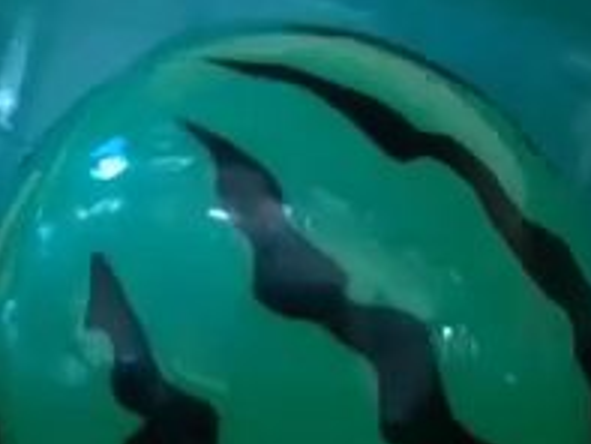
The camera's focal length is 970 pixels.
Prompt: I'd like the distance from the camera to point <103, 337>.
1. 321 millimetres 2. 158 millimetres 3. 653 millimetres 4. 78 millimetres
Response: 4.

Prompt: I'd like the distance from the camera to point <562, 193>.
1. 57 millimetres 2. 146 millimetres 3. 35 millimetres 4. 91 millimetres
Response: 4.

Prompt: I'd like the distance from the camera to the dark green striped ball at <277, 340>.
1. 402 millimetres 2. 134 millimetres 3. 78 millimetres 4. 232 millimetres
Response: 3.

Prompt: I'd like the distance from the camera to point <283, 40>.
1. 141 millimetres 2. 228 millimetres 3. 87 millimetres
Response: 3.

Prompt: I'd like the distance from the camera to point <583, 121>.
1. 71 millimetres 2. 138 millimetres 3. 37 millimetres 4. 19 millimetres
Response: 2.

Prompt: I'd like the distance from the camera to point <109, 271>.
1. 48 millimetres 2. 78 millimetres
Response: 2.

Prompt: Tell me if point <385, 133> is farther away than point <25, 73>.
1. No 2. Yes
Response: 1.

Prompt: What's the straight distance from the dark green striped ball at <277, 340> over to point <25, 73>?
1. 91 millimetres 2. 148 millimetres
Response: 1.

